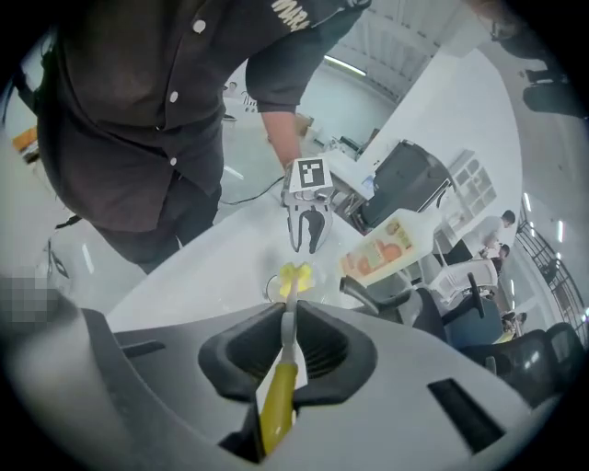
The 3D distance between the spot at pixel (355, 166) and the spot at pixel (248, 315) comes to 135.7 centimeters.
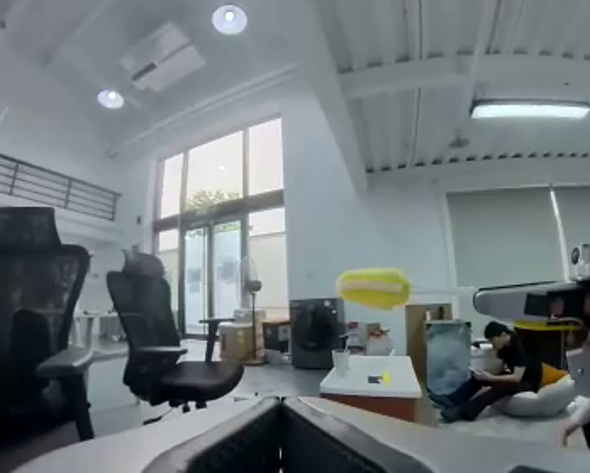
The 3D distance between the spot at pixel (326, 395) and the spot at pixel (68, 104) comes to 715.1 centimeters.
